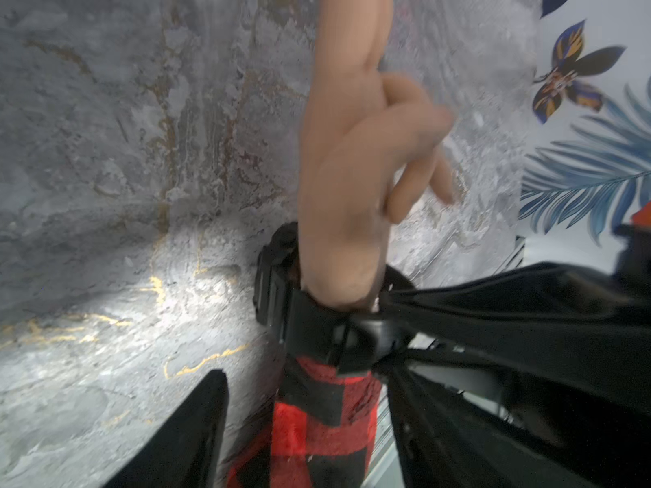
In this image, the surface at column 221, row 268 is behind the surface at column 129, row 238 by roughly three centimetres.
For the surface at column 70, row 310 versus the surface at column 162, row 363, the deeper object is the surface at column 162, row 363.
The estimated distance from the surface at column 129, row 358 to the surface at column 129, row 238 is five centimetres.
